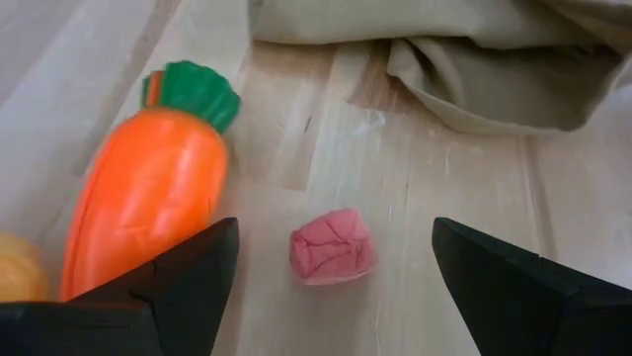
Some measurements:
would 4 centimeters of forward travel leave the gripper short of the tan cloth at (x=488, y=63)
yes

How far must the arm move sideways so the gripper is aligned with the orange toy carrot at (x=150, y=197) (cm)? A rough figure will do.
6 centimeters left

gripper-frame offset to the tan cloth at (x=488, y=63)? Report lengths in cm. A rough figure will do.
7 centimeters right; 5 centimeters up; 7 centimeters forward

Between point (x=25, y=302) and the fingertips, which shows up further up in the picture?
the fingertips

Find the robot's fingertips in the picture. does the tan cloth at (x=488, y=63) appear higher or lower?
higher

